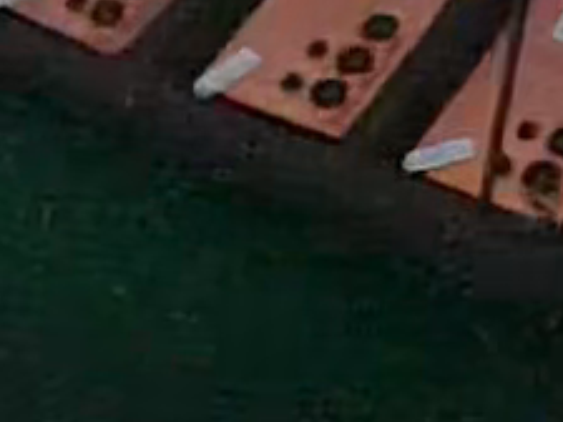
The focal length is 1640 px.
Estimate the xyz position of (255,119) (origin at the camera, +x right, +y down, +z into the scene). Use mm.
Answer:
(-11, -38, 681)

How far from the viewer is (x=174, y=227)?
2.097 feet

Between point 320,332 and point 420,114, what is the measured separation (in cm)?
11.3

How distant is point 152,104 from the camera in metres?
0.689

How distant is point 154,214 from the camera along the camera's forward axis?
642mm

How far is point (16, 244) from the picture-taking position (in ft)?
2.052

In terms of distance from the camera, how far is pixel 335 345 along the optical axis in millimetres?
599

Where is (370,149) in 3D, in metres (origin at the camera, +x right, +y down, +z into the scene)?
(0.036, -0.025, 0.660)

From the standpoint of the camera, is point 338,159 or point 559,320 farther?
point 338,159

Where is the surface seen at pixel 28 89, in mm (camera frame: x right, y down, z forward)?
(-103, -50, 692)

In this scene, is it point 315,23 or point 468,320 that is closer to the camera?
point 468,320

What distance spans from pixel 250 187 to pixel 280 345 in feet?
0.257

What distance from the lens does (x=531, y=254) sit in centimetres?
60.9

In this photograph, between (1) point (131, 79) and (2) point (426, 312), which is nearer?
(2) point (426, 312)

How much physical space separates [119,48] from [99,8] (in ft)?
0.092

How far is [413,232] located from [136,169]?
0.373 feet

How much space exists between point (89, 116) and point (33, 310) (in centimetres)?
10.4

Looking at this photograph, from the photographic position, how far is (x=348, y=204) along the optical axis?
643 millimetres

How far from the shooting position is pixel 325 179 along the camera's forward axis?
652 millimetres

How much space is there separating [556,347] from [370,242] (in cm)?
8.8

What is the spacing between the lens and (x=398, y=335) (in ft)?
1.966
